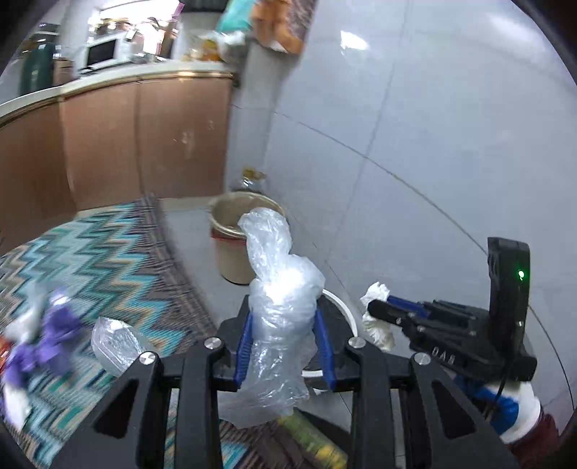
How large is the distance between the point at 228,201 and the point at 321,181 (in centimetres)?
39.7

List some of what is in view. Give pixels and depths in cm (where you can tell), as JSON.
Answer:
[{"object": "crumpled clear plastic bag", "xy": [280, 307]}, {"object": "teal zigzag-patterned rug", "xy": [108, 245], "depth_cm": 26.5}]

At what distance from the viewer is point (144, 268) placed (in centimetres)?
25.5

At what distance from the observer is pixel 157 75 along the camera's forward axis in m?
0.640

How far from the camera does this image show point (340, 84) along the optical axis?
0.439 meters

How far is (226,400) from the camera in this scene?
0.275 ft

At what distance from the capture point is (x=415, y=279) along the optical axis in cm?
34.5

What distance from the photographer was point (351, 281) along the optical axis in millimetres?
518

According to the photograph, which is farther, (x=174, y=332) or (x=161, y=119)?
(x=161, y=119)

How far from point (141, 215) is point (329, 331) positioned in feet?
1.200

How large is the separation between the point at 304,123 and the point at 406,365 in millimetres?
691

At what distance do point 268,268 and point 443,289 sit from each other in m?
0.328

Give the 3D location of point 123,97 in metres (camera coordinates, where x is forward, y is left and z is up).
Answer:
(0.626, 0.729, 0.654)

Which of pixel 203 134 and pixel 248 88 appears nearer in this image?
pixel 248 88

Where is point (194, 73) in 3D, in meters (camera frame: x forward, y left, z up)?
(0.708, 0.404, 0.753)

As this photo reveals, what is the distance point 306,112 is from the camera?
59.6 cm

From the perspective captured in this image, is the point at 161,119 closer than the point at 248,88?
No

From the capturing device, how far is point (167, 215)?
109.9 centimetres
